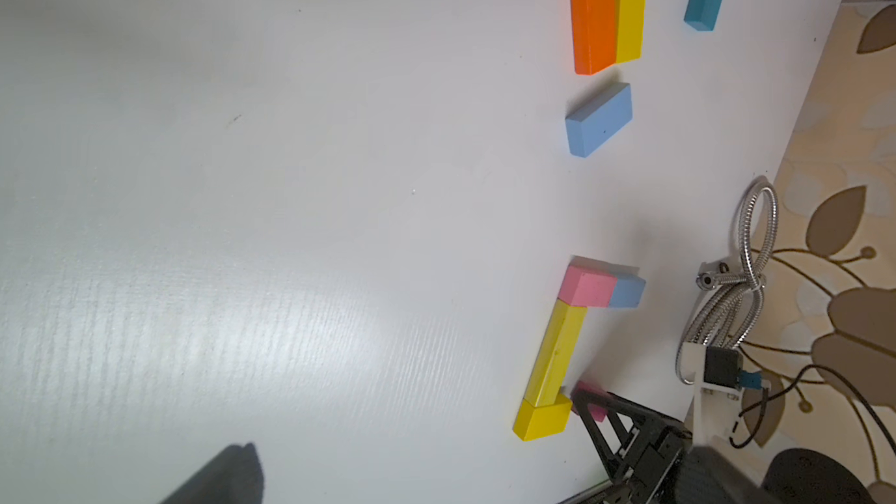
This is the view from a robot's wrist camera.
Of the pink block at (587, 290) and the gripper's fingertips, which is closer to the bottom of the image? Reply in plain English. The gripper's fingertips are nearer the bottom of the image than the pink block at (587, 290).
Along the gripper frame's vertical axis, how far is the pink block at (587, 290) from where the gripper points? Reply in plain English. The up/down move of the end effector in its own frame that lines it up with the pink block at (587, 290) is 12.9 cm down.
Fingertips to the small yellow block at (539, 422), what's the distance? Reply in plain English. About 31.6 cm from the small yellow block at (539, 422).
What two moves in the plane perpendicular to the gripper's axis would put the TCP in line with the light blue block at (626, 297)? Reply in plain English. To line the gripper up with the light blue block at (626, 297) in its own frame, it should move 15.0 cm right and 16.4 cm down.
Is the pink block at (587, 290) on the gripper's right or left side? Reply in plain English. From what I can see, right.
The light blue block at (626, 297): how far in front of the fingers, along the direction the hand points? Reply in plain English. 28.3 cm in the pointing direction.
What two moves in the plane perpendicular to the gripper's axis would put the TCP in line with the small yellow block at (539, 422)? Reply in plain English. The in-plane displacement from the gripper axis to the small yellow block at (539, 422) amounts to 6.0 cm right and 23.3 cm down.
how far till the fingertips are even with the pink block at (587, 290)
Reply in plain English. About 24.5 cm, forward only.
